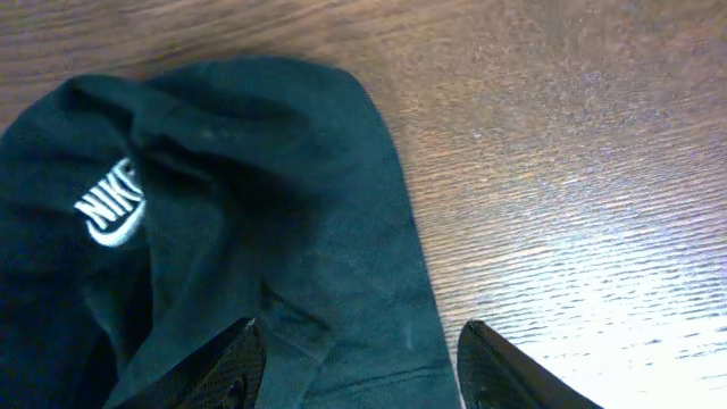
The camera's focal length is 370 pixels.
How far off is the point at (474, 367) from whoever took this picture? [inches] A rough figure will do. The camera is 3 inches from the point at (474, 367).
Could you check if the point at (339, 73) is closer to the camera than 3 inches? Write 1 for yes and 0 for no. 0
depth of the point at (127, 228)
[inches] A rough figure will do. 6 inches, roughly.
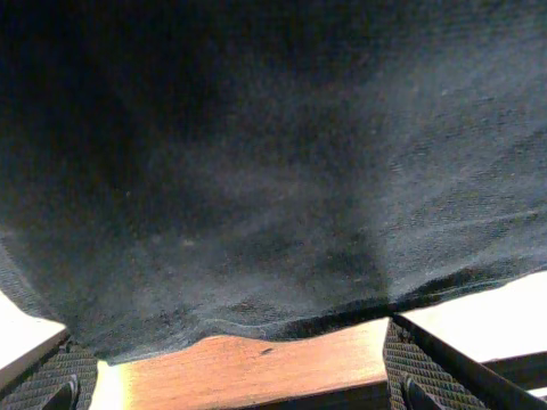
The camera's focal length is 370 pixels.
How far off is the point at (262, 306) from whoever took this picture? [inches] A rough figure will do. The camera is 4 inches from the point at (262, 306).
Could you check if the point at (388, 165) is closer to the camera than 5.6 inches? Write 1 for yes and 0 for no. 1
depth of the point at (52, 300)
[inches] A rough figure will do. 3 inches, roughly.
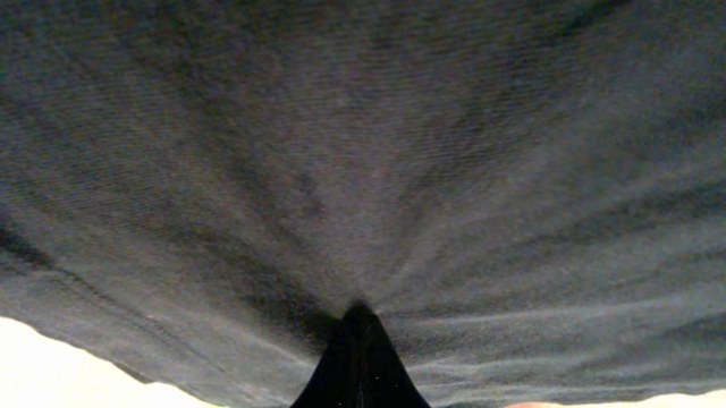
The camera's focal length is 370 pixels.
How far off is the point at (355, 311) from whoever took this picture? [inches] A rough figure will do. The camera is 4 inches from the point at (355, 311).
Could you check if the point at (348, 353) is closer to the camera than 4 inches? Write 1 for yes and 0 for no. 1
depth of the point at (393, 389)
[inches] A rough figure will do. 2 inches, roughly.
